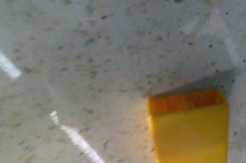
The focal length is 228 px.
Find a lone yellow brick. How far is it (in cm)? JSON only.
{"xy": [190, 135], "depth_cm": 9.2}
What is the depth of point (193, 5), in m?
0.083
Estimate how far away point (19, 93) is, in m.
0.096
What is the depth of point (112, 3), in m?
0.081
